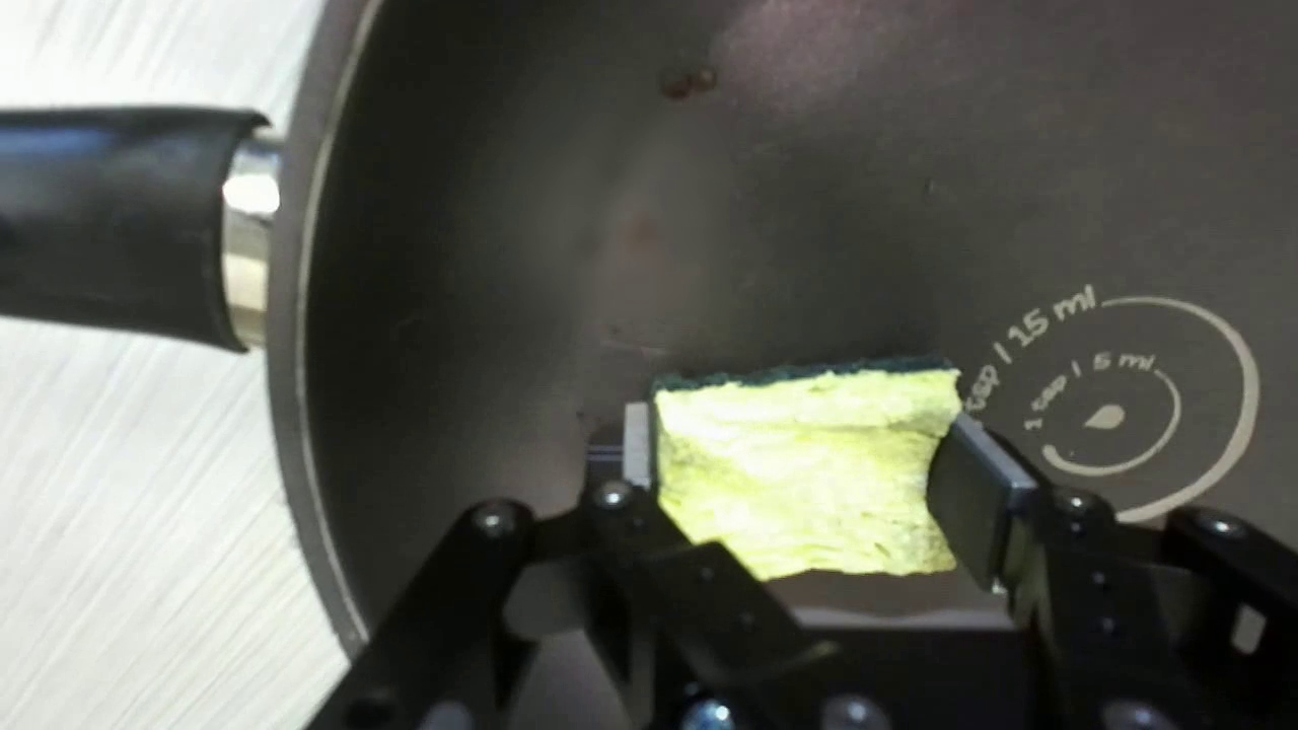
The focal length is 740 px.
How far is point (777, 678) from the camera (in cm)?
7.8
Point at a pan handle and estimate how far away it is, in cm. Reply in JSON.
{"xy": [117, 223], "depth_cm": 12.3}
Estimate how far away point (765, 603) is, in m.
0.09
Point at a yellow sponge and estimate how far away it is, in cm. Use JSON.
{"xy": [811, 477], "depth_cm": 15.2}
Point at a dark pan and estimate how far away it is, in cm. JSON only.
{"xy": [487, 233], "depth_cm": 15.7}
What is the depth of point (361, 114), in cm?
11.6
